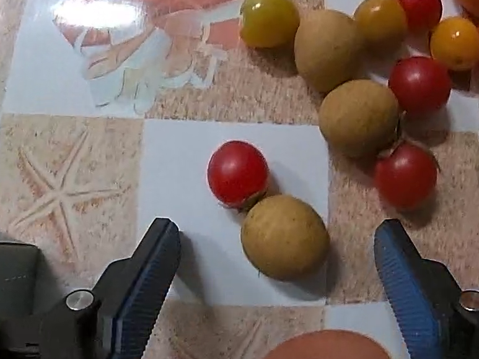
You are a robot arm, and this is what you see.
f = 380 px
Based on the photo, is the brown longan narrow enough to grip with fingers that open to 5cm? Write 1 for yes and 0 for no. 1
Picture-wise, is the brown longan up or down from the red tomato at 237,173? Down.
